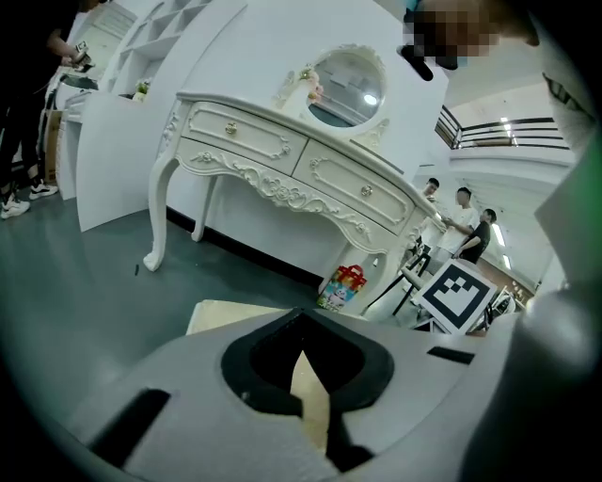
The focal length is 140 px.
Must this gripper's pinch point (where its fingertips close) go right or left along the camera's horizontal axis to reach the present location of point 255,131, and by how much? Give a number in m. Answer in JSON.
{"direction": "left", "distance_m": 0.131}

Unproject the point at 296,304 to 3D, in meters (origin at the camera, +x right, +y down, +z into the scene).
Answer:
(-0.028, 0.401, 0.789)

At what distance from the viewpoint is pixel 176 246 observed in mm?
677

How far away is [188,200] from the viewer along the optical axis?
779mm

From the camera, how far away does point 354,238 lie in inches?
16.13

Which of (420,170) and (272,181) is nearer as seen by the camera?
(272,181)

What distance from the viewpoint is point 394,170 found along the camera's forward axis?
325mm

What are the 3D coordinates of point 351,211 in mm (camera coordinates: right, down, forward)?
(142, -73, 387)

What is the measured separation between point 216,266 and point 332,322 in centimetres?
83.5

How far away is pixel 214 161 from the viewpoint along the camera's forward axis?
33.4 cm

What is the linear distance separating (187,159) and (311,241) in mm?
736

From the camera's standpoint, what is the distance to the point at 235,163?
0.343 metres

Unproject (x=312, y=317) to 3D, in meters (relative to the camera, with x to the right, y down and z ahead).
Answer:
(0.008, 0.056, 0.089)

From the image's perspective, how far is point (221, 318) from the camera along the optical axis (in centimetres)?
15.1

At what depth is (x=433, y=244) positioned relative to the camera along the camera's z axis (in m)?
4.532

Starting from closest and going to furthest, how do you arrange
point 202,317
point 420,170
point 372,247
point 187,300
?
1. point 202,317
2. point 372,247
3. point 187,300
4. point 420,170

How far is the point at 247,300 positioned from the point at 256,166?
61.8 centimetres

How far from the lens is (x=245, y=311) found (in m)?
0.178

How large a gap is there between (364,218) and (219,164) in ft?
1.450

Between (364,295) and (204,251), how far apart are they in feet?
2.952

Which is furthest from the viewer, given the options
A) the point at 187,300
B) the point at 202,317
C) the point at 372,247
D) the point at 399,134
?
the point at 399,134

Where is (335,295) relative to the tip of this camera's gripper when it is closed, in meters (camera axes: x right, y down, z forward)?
(0.190, 0.287, 0.670)

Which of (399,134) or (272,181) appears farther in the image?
(399,134)

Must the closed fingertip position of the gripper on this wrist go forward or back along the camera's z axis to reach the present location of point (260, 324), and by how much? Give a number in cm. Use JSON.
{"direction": "back", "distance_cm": 3.1}

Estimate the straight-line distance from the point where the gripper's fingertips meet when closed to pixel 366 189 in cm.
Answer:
33.9

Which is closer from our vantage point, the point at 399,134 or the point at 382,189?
the point at 382,189

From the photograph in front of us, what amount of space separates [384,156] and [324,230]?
556mm
